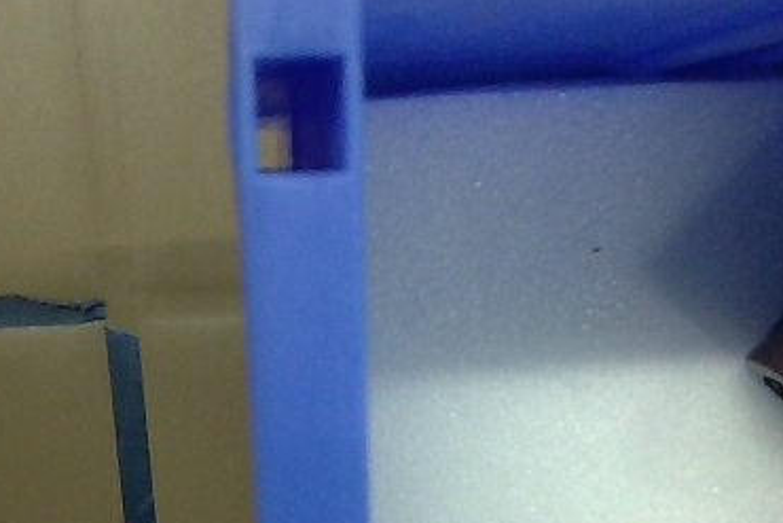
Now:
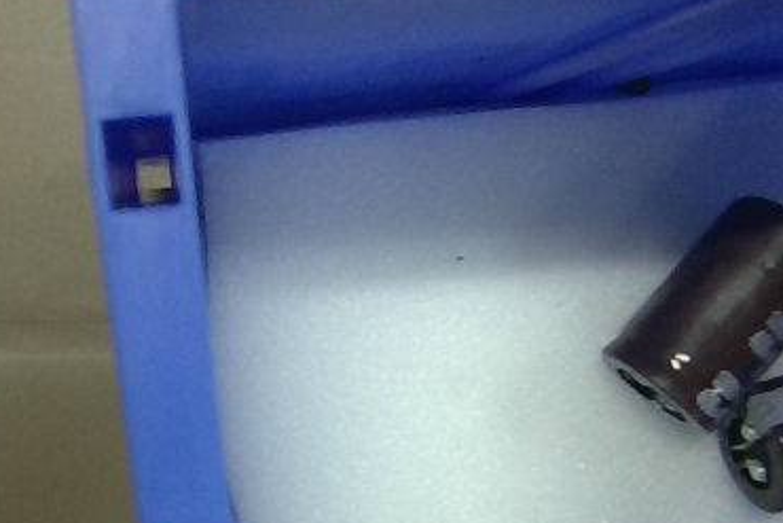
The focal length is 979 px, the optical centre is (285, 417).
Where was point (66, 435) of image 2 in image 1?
out of view
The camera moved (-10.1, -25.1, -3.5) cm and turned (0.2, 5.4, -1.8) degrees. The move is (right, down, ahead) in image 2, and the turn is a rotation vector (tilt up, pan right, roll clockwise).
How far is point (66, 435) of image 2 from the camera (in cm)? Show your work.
Same point in image 1: out of view, so can't triangulate
Depth ≈ 25.2 cm
